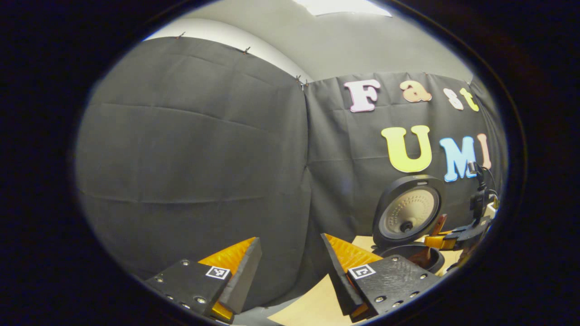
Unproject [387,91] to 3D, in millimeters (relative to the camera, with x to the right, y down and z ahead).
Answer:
(796, -662, 837)

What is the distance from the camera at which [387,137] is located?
802 millimetres

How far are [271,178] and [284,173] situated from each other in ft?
0.385

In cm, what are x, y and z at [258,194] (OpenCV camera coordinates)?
(-15.3, 17.6, 70.0)

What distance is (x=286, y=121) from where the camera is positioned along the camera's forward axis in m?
0.985

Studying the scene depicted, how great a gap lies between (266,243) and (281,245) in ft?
0.407

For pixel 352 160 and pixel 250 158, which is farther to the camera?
pixel 352 160

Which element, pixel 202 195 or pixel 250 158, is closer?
pixel 202 195

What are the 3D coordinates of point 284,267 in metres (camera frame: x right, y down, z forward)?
(-0.032, 0.753, 0.695)

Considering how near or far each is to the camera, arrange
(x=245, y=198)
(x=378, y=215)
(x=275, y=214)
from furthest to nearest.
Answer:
1. (x=275, y=214)
2. (x=245, y=198)
3. (x=378, y=215)

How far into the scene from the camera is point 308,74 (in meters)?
2.883

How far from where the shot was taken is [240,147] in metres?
0.669

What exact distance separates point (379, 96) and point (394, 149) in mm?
515

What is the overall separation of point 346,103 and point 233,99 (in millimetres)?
861

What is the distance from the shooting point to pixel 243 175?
653 millimetres

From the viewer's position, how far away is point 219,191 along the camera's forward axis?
21.40 inches

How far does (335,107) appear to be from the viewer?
1.064 m

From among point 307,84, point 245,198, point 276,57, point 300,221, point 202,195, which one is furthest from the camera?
point 276,57

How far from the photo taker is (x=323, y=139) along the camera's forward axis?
1.065 m

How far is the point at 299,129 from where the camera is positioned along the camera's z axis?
1066 mm

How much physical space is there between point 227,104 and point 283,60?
2.374 metres

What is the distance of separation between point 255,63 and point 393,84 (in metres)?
1.145

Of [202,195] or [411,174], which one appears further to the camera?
[411,174]
